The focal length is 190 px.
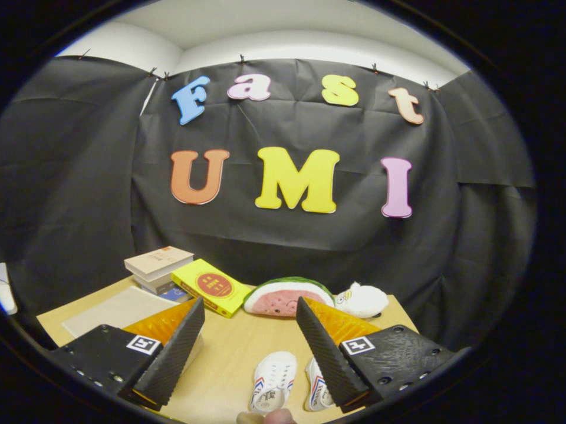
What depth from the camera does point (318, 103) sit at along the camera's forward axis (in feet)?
2.664

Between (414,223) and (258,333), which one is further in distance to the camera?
(414,223)

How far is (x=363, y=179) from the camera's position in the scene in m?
0.796

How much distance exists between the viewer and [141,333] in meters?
0.060

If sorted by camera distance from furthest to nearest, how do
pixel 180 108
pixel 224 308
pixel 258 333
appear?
pixel 180 108 → pixel 224 308 → pixel 258 333

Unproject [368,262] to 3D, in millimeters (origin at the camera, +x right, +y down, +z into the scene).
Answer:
(402, 264, 790)

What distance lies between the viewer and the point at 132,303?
326mm

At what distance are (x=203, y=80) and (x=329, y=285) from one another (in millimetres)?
1544

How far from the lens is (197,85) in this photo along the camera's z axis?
2.832 ft

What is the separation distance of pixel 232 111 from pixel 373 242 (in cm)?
102.7

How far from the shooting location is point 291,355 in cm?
33.5

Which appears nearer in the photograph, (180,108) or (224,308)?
(224,308)

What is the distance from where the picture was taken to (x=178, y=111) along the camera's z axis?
2.896 ft

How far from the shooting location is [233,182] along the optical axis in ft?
2.817

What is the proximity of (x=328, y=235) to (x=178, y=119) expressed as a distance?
111.6 centimetres

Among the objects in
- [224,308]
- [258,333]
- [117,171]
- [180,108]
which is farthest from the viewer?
[180,108]

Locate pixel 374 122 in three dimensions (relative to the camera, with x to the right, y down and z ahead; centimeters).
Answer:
(48.5, -51.6, 78.1)

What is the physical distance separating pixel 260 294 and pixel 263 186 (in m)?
0.528

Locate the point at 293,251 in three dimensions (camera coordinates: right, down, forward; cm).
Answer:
(4.8, 20.0, 82.3)

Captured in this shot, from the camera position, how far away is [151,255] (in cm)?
62.3

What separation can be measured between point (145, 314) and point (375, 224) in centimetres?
93.6

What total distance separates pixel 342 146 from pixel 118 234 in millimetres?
1306

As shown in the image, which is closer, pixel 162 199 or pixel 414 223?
pixel 414 223
